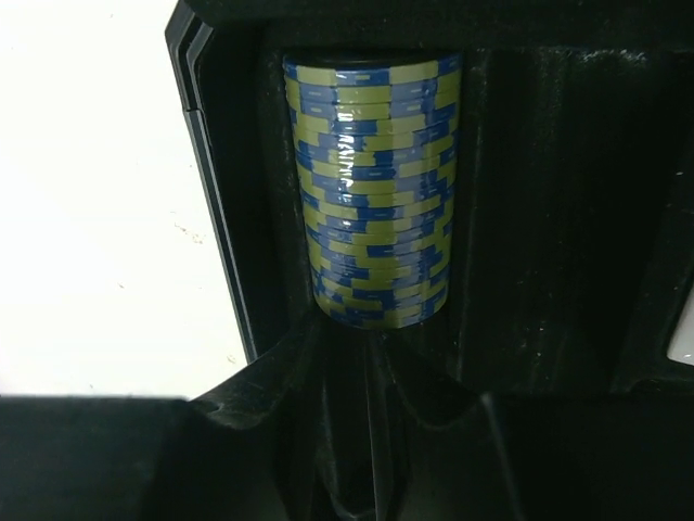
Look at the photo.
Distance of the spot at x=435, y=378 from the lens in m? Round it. 0.09
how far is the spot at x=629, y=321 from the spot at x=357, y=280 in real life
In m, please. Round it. 0.07
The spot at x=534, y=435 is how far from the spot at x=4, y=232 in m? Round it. 0.35
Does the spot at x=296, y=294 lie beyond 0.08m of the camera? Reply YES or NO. YES.
